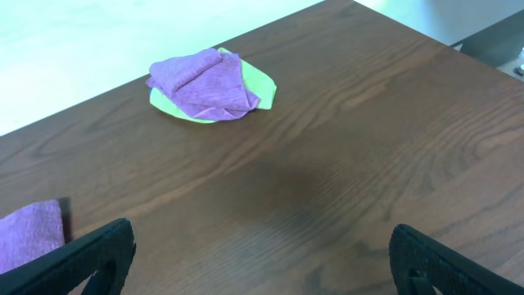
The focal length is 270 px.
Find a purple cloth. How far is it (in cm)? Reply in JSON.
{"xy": [197, 79], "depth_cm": 45.3}
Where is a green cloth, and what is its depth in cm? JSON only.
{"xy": [259, 83], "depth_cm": 48.5}
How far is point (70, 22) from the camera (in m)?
0.508
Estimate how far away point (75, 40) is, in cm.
52.7
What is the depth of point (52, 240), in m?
0.362
